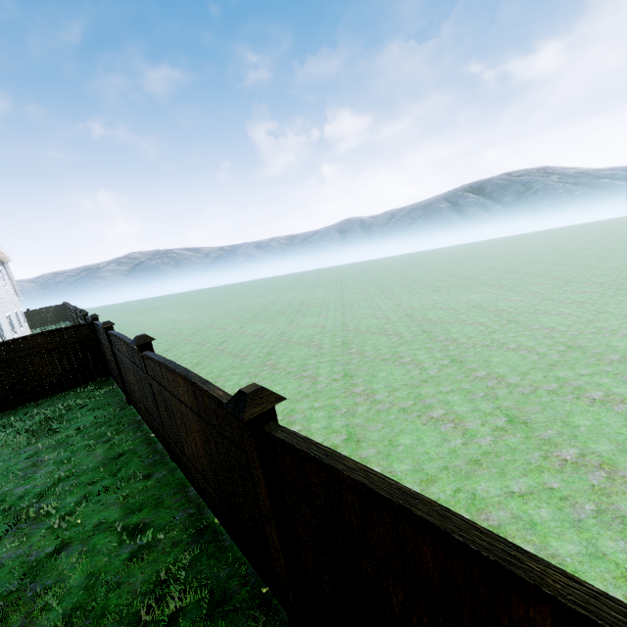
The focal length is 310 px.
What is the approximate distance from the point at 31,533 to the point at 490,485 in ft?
20.1

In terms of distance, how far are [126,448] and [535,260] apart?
82.9 ft

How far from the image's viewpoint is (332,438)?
525cm

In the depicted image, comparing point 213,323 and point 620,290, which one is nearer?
point 620,290

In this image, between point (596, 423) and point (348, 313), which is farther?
point (348, 313)

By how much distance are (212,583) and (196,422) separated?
5.25 feet

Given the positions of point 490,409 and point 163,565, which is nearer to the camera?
point 163,565

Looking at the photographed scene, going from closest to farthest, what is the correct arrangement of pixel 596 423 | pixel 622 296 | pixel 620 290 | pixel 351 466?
pixel 351 466 → pixel 596 423 → pixel 622 296 → pixel 620 290

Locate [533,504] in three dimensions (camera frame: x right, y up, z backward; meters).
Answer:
(2.41, -2.09, -3.44)

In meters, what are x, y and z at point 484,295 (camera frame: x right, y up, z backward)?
(7.64, 0.81, -14.02)

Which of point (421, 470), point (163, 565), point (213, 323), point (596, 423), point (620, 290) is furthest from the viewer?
point (213, 323)

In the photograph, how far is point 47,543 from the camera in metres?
4.10

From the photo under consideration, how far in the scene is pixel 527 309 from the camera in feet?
34.9

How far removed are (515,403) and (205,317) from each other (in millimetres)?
18811

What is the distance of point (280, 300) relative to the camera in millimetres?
22953

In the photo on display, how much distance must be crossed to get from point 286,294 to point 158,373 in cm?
2230

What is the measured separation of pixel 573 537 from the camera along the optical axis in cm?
302

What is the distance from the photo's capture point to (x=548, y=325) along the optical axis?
869 centimetres

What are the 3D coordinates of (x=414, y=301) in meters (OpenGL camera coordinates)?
(4.86, 0.59, -15.02)

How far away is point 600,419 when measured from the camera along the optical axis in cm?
455

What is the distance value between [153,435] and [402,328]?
7806mm

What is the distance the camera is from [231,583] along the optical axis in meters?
3.17

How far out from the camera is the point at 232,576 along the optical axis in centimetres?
323
